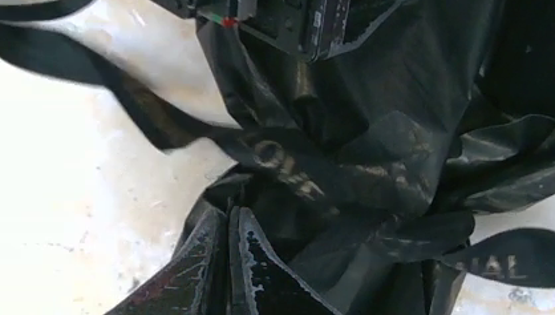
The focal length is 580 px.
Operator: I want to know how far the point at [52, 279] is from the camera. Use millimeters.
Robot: Looks like 261 millimeters.
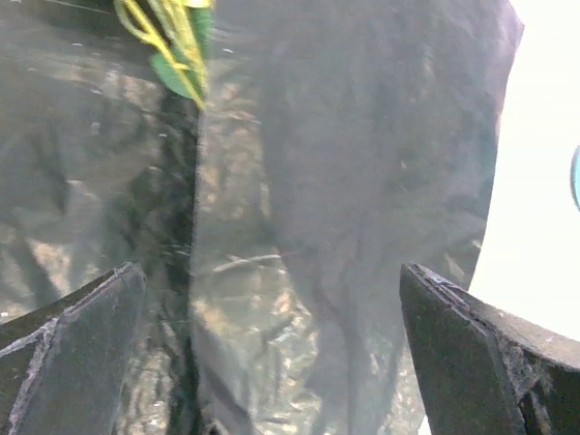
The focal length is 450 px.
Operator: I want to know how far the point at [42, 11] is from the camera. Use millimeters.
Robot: Looks like 209 millimeters.
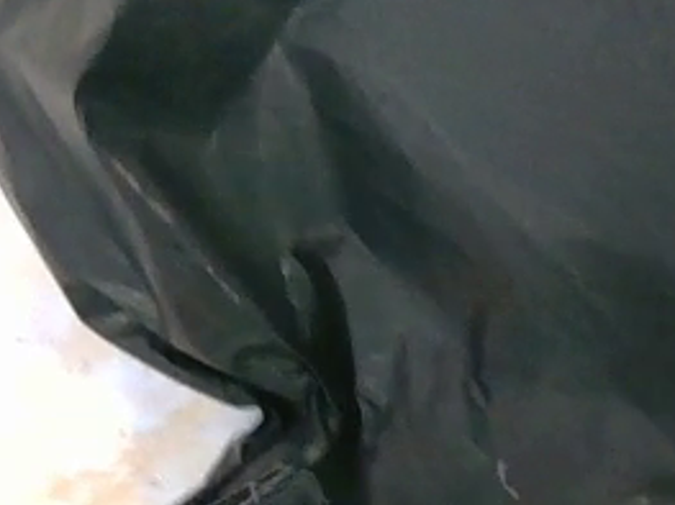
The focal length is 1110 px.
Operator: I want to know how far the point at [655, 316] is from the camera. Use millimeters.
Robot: Looks like 169 millimeters.
